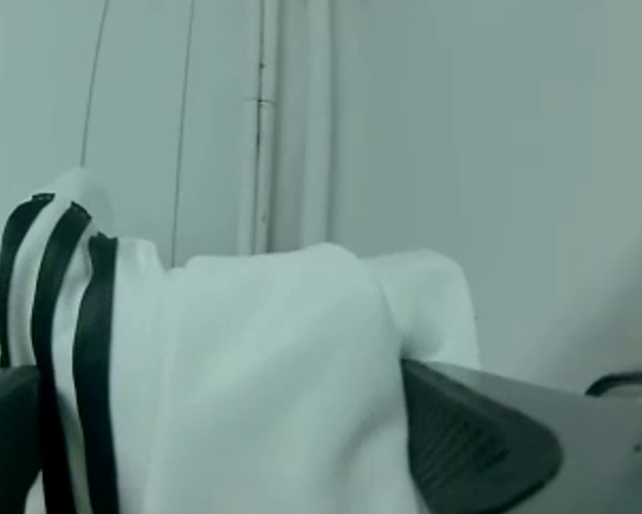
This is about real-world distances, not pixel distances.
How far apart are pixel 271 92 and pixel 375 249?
0.645 meters

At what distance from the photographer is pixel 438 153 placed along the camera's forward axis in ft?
2.964

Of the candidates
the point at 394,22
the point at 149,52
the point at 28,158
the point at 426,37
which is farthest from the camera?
the point at 394,22

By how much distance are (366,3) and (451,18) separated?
51.0 centimetres

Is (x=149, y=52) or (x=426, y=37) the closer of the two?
(x=149, y=52)

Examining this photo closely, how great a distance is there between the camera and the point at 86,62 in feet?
2.304

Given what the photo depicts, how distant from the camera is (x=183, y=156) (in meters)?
0.888

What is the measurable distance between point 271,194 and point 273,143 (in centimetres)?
16.6

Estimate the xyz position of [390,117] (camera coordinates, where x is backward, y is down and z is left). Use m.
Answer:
(-1.070, -0.474, -0.255)

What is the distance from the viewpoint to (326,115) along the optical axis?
1.003 m

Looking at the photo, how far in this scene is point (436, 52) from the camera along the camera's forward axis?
33.88 inches

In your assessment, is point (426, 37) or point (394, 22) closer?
point (426, 37)

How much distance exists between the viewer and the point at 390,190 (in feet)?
3.603

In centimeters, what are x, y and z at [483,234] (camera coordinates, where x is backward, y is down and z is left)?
(-79.4, -4.8, -40.5)

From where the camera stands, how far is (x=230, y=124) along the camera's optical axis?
93.9 cm

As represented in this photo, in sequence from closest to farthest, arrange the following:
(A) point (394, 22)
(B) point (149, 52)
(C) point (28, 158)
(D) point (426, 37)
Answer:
(C) point (28, 158), (B) point (149, 52), (D) point (426, 37), (A) point (394, 22)

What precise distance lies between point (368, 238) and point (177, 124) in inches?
30.67

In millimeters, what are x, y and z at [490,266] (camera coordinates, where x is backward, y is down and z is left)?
(-779, 29, -411)

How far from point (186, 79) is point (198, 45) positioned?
13.4 centimetres

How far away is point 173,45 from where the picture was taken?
0.819 meters

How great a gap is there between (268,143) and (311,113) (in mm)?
180

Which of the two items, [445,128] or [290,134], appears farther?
[290,134]

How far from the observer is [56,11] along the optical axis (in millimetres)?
620
